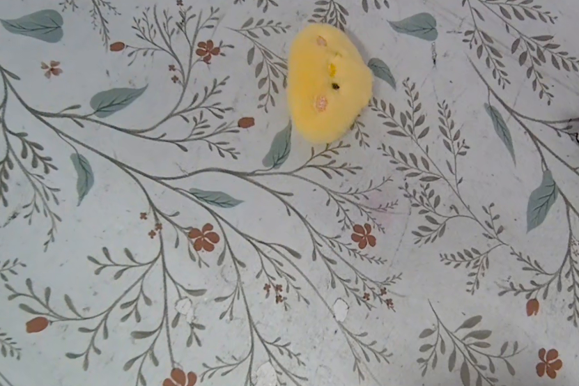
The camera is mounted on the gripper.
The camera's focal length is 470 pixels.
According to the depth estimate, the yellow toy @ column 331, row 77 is twenty-five centimetres from the camera.
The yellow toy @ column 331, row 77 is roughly five centimetres across.
